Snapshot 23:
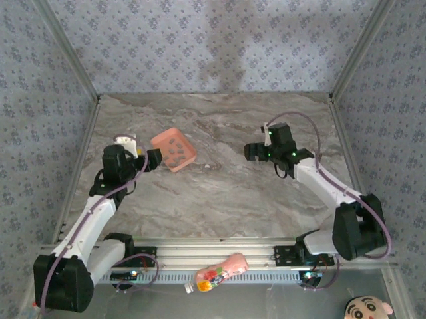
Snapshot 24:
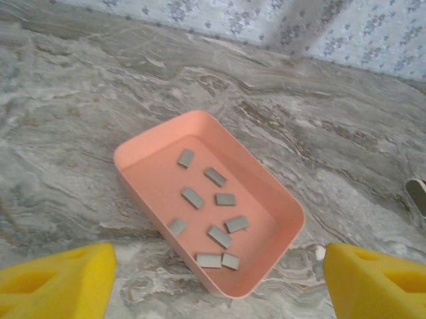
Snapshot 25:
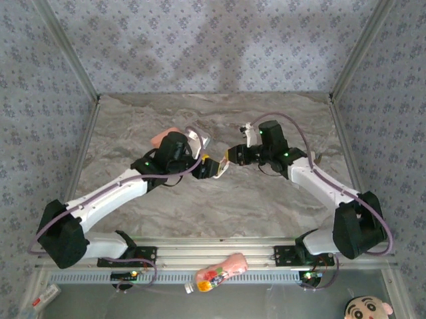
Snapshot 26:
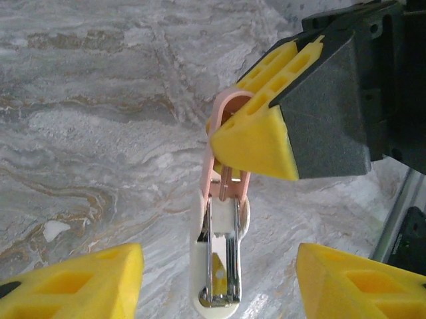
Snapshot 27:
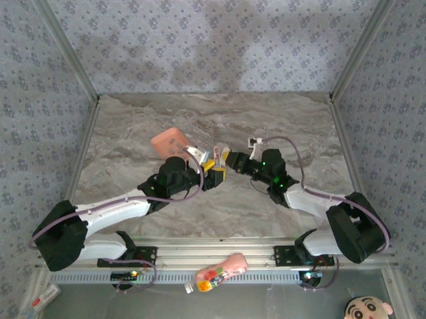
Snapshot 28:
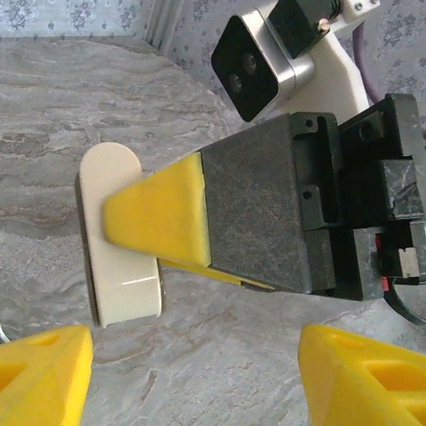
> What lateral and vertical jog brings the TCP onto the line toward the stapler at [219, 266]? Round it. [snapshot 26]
Right by 0.00m, down by 0.03m
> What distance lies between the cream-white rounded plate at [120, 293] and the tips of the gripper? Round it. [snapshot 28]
0.04m
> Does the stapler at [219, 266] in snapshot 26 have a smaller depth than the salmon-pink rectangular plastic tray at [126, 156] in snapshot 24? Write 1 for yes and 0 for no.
1
